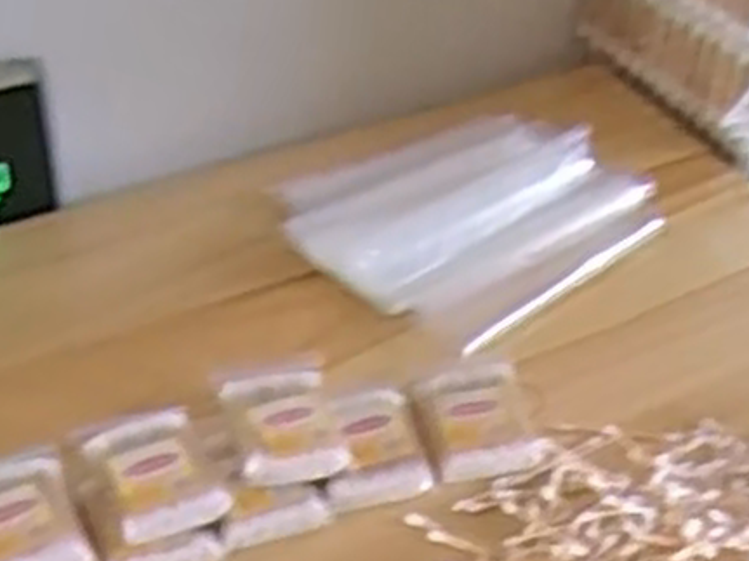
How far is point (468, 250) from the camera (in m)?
0.86
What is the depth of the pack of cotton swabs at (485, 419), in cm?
75.0
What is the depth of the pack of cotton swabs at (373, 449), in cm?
74.5
